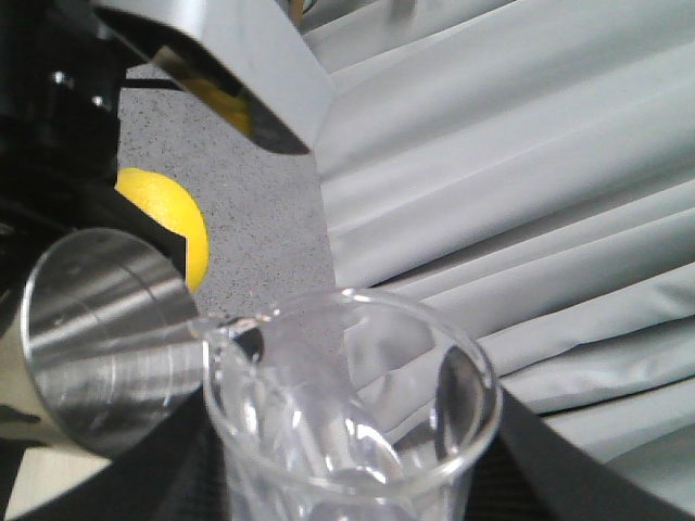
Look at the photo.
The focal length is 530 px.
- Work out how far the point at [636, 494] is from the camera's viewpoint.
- approximately 6.6 cm
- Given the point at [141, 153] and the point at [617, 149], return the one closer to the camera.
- the point at [141, 153]
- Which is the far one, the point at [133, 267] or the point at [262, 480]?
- the point at [133, 267]
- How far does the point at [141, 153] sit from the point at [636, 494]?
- approximately 42.3 cm
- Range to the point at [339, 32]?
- approximately 85.5 cm
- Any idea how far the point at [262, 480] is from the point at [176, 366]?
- approximately 5.4 cm
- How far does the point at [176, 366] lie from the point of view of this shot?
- approximately 12.2 cm
